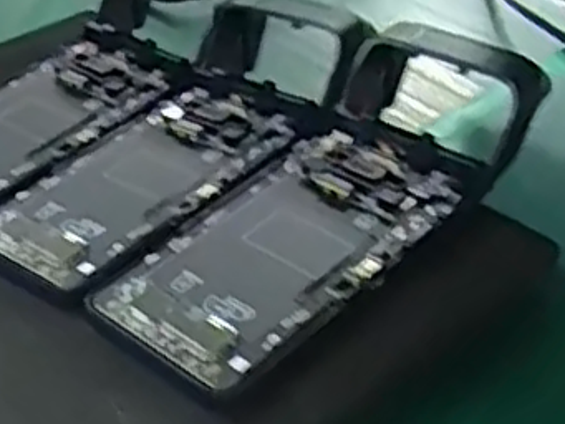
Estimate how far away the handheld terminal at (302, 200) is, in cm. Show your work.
Opposite edges: (163, 363), (509, 49)
Actual size ≈ 20.1 cm
Apparent size = √((509 − 163)² + (363 − 49)²) = 467 px
Focal length ≈ 970 px
Distance from the camera = focal length × actual size / apparent size = 970 × 20.1 / 467 = 41.7 cm
